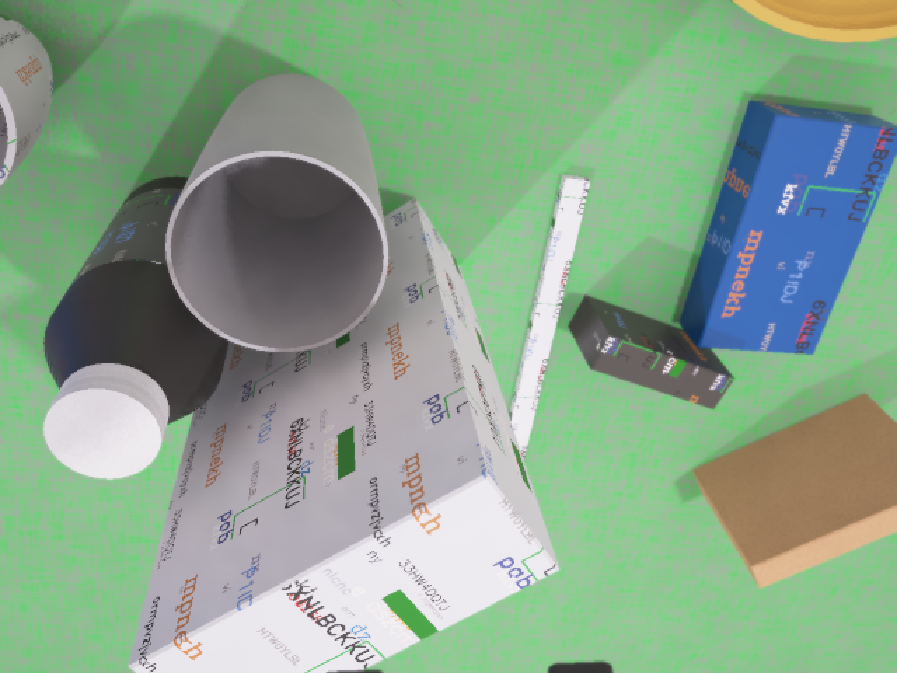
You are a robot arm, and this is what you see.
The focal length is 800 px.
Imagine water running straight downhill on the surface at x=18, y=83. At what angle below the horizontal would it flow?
Roughly 88 degrees.
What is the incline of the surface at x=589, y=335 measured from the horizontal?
Roughly 90 degrees.
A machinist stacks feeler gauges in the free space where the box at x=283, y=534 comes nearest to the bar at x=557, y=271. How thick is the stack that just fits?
Roughly 3.8 cm.
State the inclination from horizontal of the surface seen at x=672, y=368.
Roughly 1 degree.
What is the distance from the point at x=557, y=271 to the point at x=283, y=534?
Roughly 19.6 cm.
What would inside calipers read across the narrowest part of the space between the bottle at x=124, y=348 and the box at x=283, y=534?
Roughly 1.0 cm.
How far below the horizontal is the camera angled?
Roughly 59 degrees.
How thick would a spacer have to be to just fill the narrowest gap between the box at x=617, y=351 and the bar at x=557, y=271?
Roughly 0.7 cm.
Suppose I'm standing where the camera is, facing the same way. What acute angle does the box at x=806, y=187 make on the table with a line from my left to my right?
Roughly 82 degrees.
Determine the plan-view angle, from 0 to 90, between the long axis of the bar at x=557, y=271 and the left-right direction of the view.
Roughly 82 degrees.
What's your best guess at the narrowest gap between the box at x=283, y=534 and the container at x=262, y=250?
Roughly 1.3 cm.
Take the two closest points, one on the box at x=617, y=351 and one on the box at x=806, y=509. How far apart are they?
Roughly 6.8 cm.
